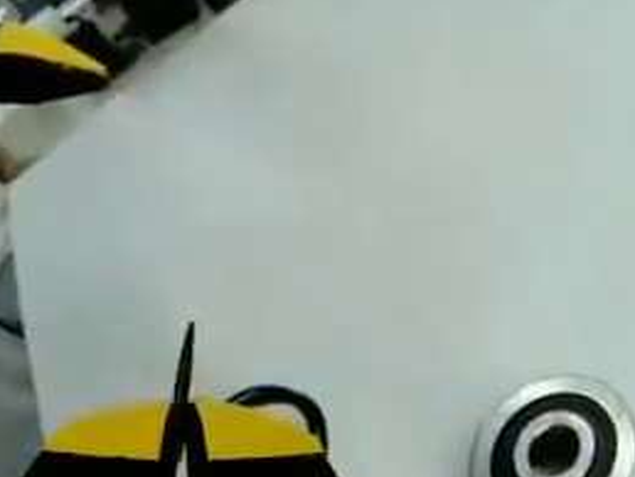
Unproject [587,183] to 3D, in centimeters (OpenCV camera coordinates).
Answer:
(10.4, -1.6, 18.0)

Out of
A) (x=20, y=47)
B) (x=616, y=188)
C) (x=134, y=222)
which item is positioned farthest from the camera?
(x=134, y=222)

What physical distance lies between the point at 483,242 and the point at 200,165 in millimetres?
195

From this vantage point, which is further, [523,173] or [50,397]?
[50,397]

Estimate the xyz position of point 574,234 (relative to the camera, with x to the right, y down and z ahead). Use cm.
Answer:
(9.1, 0.3, 16.9)

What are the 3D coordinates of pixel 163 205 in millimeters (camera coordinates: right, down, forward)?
(-92, -19, 305)

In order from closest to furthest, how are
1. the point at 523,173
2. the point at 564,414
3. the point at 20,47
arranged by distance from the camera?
the point at 564,414 < the point at 20,47 < the point at 523,173

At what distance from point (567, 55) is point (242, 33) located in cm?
32.8

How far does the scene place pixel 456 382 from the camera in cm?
15.5

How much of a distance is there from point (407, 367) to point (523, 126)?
117 millimetres

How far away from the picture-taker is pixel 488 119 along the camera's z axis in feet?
0.750

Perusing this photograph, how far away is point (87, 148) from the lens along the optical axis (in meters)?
0.439

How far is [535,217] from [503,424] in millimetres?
84

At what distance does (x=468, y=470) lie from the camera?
133 millimetres

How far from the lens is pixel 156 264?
264 mm

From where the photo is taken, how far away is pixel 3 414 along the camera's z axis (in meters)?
0.236

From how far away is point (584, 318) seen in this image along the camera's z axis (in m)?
0.147

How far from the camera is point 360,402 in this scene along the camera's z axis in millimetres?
164

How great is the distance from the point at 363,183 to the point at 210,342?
3.85 inches

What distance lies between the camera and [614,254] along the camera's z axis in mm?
156

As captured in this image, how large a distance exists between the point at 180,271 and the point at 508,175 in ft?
0.518

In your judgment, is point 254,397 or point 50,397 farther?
point 50,397
